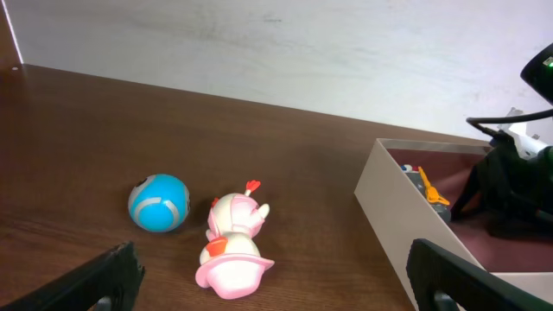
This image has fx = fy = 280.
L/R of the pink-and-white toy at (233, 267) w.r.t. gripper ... left
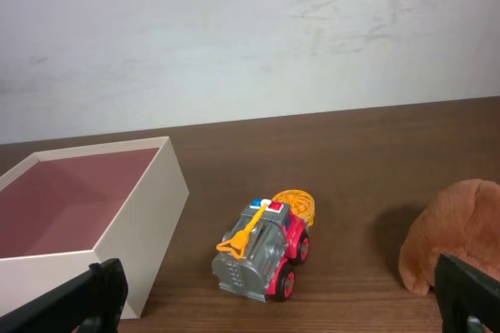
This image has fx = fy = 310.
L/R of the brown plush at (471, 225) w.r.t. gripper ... right
